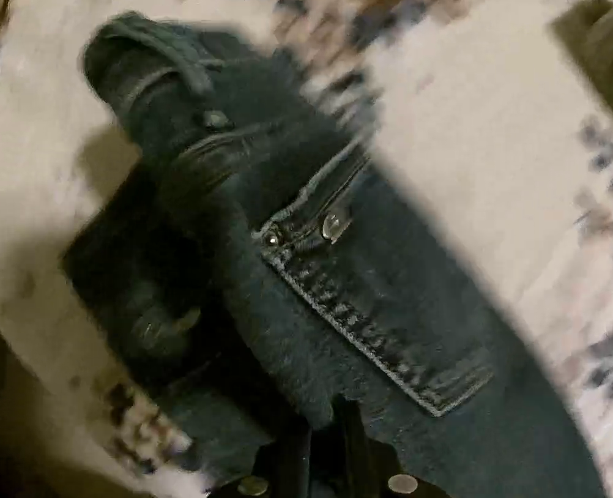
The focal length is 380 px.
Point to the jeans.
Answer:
(312,265)

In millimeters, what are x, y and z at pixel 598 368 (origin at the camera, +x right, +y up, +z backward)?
(232, -85, -223)

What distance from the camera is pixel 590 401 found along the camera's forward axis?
22.2 centimetres

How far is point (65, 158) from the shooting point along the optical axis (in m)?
0.19

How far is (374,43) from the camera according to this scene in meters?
0.22

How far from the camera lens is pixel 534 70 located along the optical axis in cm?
23.9

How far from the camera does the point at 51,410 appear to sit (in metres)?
0.52

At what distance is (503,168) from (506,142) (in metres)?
0.02

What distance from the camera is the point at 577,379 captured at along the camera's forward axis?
0.22m

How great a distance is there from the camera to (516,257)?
0.22m

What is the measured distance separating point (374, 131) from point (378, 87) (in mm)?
32

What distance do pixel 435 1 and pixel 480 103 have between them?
9.5cm

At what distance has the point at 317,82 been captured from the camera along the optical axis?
0.707 ft

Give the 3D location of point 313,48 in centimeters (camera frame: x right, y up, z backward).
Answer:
(0.3, 12.9, -21.8)

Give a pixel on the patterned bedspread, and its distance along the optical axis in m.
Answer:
(471,98), 0.229 m

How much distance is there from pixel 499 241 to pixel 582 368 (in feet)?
0.41
